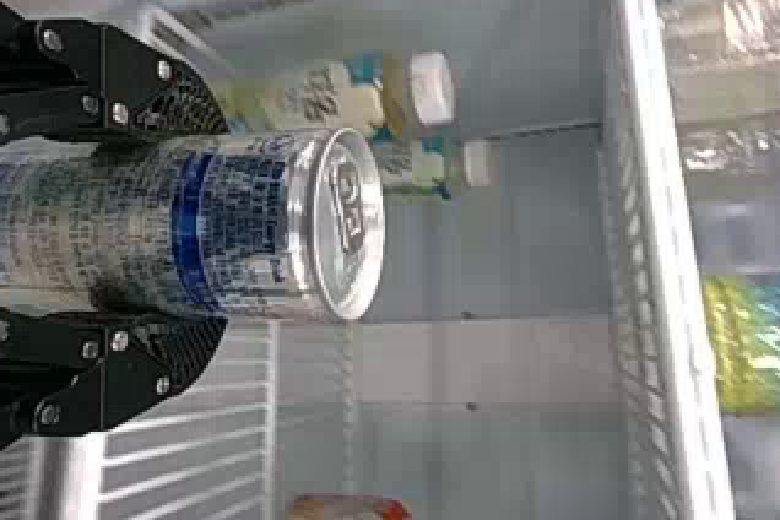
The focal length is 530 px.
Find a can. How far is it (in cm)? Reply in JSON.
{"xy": [195, 226], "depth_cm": 13.2}
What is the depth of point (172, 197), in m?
0.136
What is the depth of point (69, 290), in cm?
14.8
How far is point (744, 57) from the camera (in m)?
0.243
